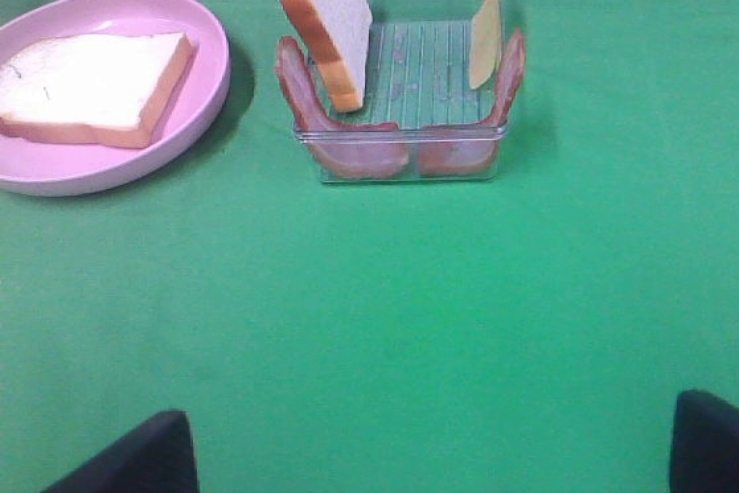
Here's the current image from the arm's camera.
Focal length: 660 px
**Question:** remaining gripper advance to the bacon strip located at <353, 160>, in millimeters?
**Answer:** 317 mm

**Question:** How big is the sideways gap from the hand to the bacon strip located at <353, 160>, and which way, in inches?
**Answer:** Left by 1.5 in

